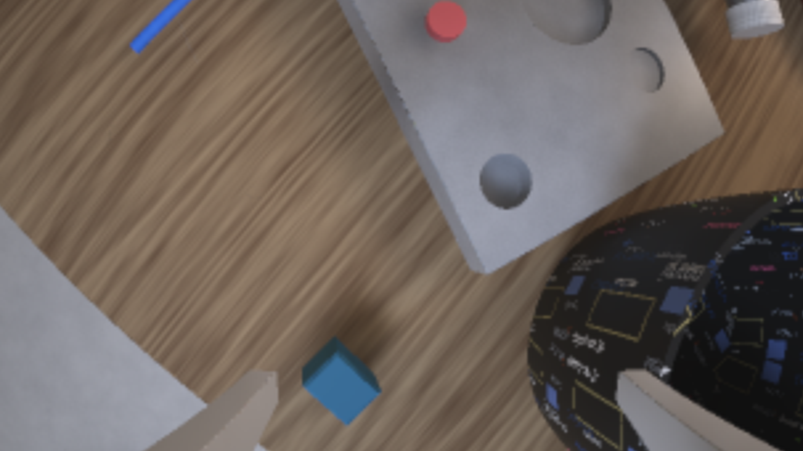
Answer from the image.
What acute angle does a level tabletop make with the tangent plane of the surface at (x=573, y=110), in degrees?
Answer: 0°
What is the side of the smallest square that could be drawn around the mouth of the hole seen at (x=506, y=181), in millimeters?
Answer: 22 mm
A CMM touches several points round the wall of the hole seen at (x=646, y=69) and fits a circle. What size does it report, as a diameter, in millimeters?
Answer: 21 mm
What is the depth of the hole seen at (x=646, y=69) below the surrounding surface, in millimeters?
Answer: 4 mm
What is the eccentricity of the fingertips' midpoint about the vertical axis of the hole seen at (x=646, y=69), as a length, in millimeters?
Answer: 158 mm
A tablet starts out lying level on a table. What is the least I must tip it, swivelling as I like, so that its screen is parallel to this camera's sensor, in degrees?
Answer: 9°
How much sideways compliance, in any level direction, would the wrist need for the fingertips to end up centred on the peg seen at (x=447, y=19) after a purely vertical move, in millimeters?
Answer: 123 mm
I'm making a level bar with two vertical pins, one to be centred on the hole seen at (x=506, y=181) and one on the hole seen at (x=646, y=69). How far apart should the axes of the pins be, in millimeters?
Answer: 87 mm
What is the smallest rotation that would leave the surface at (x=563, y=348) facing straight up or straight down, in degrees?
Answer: 86°
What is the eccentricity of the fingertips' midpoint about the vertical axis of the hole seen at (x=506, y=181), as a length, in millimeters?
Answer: 73 mm
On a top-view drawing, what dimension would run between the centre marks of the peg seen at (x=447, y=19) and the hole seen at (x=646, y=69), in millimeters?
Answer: 96 mm
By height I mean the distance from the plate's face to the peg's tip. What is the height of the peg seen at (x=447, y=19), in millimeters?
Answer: 6 mm
